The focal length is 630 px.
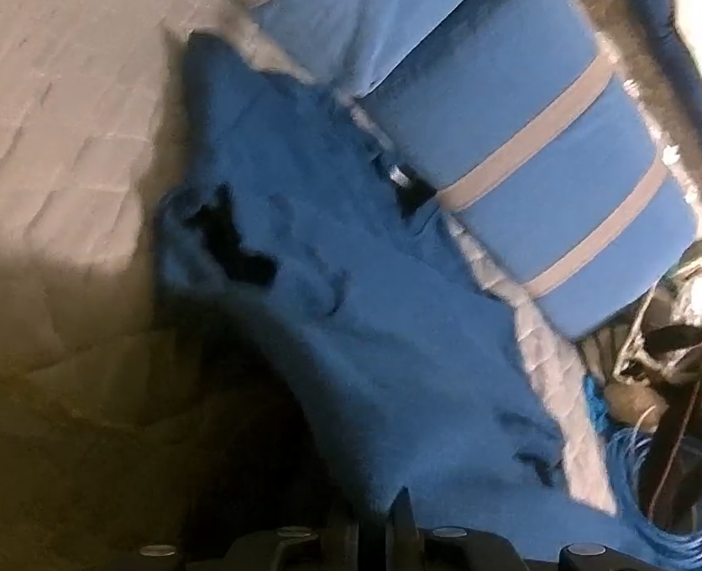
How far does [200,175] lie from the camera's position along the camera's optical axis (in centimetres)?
36.0

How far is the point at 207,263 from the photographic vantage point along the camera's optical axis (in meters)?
0.323

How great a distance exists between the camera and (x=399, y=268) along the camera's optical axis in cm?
51.9

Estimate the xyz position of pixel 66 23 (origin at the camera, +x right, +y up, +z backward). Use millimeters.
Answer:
(-193, 184, -364)

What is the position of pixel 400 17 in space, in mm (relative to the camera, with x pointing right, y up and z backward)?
(55, 315, -675)

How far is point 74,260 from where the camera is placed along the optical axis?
0.891 feet

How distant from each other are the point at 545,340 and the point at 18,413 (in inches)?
30.72

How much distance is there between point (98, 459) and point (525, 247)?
0.751m

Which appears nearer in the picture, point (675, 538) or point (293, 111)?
point (293, 111)

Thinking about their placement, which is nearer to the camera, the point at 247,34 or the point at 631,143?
the point at 247,34

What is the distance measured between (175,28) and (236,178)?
21.4 centimetres

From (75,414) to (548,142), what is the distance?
0.725 metres

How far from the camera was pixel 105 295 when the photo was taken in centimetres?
27.8

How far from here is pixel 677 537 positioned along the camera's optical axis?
31.80 inches

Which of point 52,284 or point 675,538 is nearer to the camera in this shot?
point 52,284

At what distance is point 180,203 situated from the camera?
1.126 feet

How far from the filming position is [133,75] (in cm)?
39.9

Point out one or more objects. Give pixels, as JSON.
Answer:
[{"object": "blue garment", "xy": [370, 337]}]
